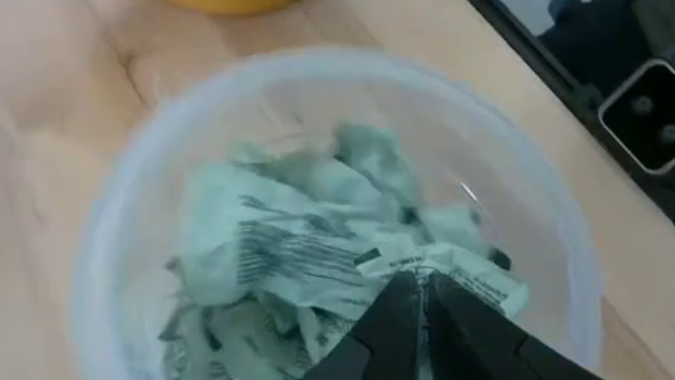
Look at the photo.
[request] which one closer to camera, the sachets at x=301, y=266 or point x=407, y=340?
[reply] point x=407, y=340
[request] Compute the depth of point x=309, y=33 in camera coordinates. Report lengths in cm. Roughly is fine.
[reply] 24 cm
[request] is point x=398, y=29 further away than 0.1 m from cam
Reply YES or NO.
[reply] YES
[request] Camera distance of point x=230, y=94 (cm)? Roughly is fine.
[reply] 12 cm
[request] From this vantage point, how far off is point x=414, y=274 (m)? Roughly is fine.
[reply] 0.10 m
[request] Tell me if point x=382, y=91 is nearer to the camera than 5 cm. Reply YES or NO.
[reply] NO
